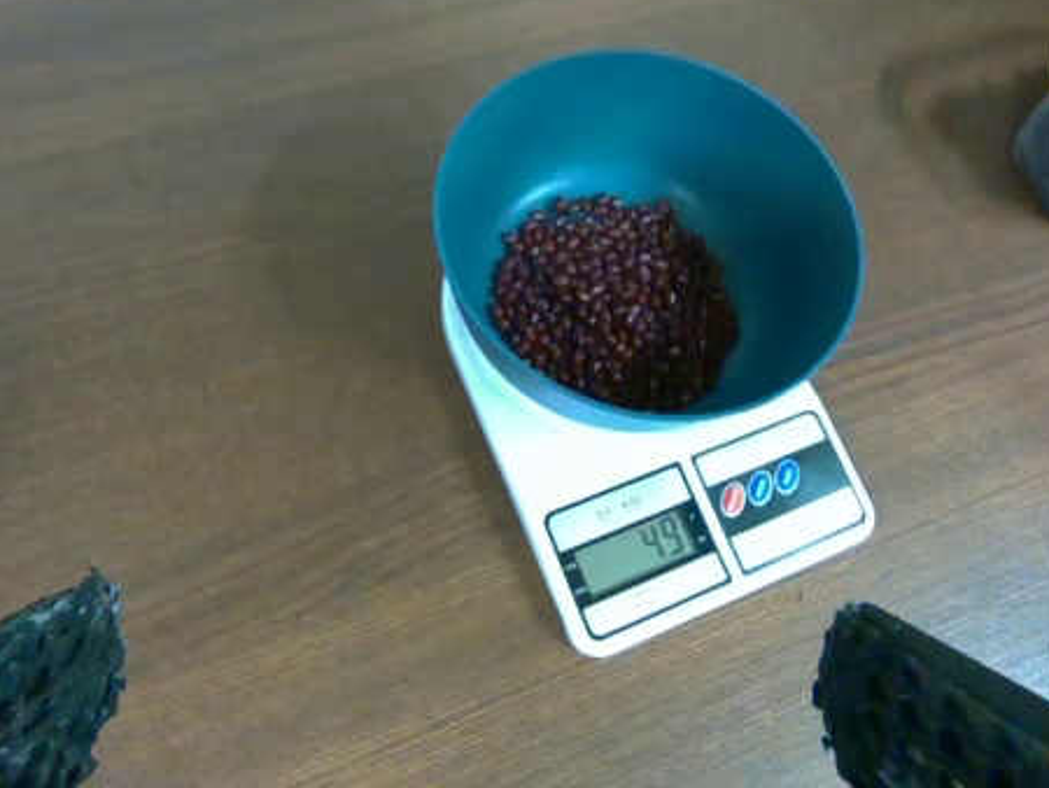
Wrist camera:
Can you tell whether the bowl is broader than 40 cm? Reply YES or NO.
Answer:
NO
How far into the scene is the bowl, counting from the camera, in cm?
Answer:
~35.2 cm
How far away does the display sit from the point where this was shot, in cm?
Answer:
~32.6 cm
